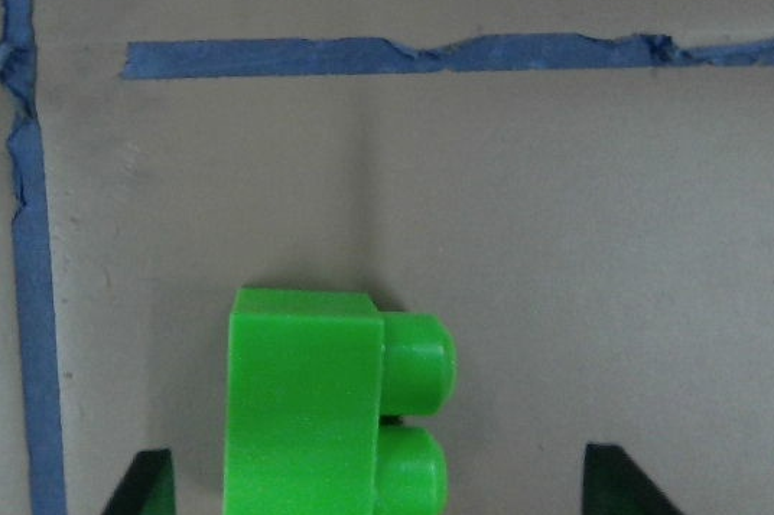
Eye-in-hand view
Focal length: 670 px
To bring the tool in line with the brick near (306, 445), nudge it left.
